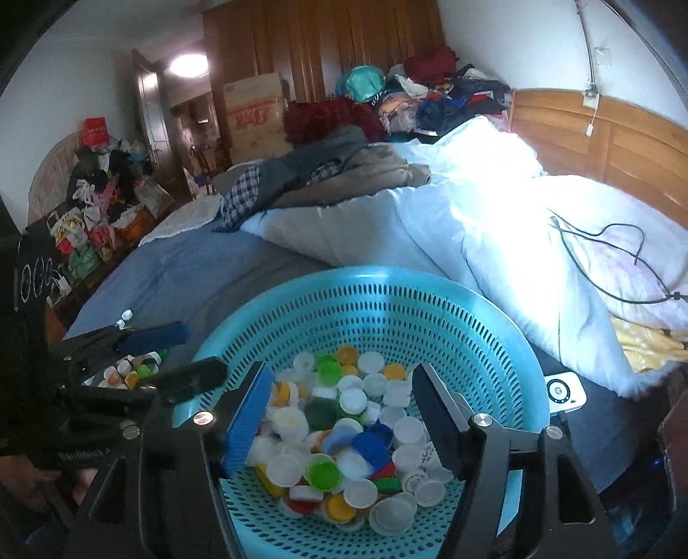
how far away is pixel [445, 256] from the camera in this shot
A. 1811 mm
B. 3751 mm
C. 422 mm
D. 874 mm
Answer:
C. 422 mm
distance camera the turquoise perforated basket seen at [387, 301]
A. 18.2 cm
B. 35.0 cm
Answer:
B. 35.0 cm
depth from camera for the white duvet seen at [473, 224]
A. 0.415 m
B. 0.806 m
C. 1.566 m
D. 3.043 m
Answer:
A. 0.415 m
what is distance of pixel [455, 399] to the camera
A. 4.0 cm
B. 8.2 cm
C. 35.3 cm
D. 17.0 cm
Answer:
B. 8.2 cm
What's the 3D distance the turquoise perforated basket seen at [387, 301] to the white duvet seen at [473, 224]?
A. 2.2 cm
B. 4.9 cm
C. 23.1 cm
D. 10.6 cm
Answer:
C. 23.1 cm
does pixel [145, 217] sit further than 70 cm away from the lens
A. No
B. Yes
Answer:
B. Yes
